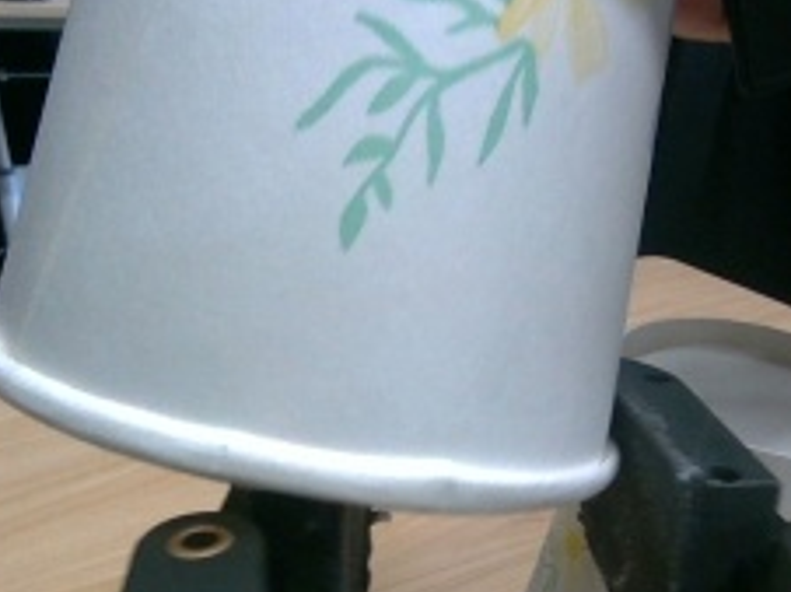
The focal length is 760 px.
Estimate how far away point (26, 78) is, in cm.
157.2
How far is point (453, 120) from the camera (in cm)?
7.8
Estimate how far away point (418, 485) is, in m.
0.08
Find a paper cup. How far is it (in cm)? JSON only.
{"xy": [309, 310], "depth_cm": 7.9}
